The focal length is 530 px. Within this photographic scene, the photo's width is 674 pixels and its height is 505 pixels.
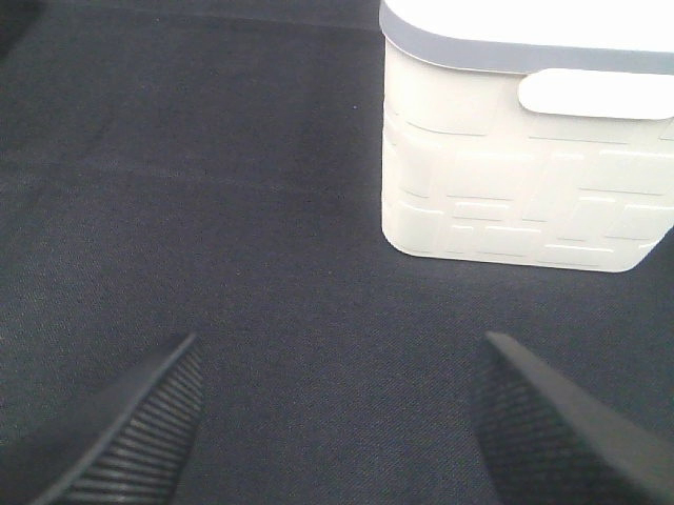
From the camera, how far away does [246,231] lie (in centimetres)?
46.5

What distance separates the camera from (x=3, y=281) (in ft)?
1.395

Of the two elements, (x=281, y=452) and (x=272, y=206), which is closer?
(x=281, y=452)

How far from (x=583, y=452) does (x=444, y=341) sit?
0.332m

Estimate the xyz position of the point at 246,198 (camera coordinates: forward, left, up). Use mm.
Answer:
(491, 84, 34)

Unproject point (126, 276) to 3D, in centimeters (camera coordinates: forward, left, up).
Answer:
(43.1, 17.1, -3.4)

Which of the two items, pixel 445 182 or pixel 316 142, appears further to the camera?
pixel 316 142

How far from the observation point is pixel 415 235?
0.425m

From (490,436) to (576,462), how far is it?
0.030 meters

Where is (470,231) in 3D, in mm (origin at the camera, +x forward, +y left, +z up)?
(413, -104, 2)

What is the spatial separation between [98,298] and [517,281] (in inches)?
13.33

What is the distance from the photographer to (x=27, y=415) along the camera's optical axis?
0.358m

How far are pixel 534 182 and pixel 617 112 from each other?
78 millimetres

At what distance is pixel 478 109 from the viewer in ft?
1.025

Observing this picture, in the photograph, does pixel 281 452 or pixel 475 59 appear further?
pixel 281 452

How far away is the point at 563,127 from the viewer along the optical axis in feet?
1.042

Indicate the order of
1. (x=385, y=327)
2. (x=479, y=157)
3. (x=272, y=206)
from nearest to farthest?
(x=479, y=157)
(x=385, y=327)
(x=272, y=206)

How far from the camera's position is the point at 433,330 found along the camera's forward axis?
40.7 centimetres

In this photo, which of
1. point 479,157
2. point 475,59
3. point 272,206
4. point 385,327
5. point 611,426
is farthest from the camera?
point 272,206

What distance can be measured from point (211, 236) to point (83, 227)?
0.364 ft

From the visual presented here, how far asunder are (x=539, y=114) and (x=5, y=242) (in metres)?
0.430

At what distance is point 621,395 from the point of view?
1.241 ft

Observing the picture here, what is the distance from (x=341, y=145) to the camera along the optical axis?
0.542 meters
